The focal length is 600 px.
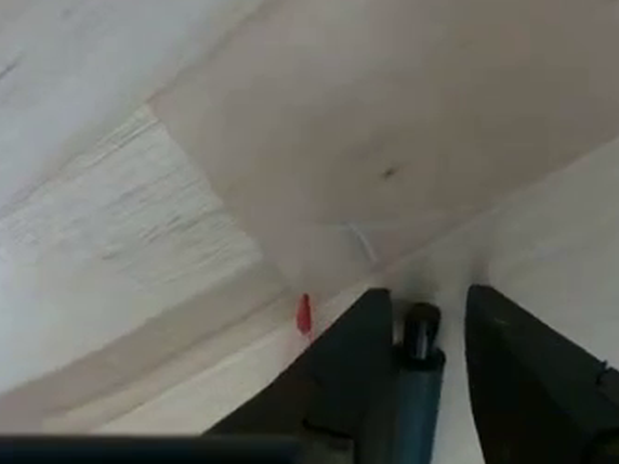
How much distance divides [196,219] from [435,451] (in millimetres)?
63

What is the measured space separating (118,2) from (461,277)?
69 mm

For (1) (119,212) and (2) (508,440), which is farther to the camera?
(1) (119,212)

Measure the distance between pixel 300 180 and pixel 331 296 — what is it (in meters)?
0.022

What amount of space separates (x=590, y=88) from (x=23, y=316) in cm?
11.2

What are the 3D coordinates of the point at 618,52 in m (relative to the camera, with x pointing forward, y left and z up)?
(0.079, -0.043, 0.025)

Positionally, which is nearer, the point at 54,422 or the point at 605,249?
the point at 605,249

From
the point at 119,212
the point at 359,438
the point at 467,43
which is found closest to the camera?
the point at 359,438

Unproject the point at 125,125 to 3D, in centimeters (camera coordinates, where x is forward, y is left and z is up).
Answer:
(10.2, 3.0, 1.8)

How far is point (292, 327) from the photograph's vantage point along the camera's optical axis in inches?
4.38

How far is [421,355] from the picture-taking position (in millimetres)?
101

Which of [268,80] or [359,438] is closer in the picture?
[359,438]

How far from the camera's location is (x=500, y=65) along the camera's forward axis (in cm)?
8.4

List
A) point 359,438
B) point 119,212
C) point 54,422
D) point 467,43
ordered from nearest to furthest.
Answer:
point 359,438, point 467,43, point 119,212, point 54,422

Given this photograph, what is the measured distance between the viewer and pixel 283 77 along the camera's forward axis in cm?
9.3

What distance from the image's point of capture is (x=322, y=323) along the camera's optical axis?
109mm

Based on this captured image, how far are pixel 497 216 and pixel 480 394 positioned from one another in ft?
0.091

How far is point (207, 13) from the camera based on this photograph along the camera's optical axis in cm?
9.1

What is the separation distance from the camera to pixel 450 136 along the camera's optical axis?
9.0cm

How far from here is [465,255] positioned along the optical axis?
97mm

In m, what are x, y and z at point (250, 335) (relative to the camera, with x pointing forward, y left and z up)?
(0.114, 0.011, -0.019)

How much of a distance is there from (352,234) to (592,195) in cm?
3.9

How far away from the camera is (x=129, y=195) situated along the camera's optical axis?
0.108m
